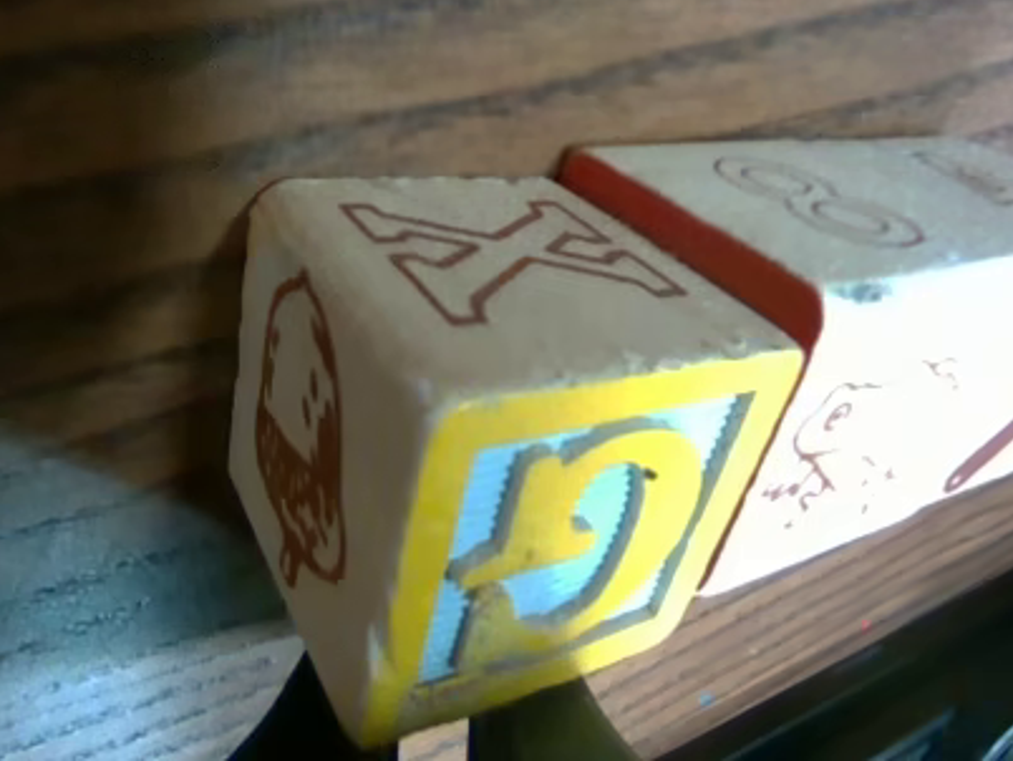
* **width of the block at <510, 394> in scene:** 4.3 centimeters
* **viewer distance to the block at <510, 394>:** 4.6 centimeters
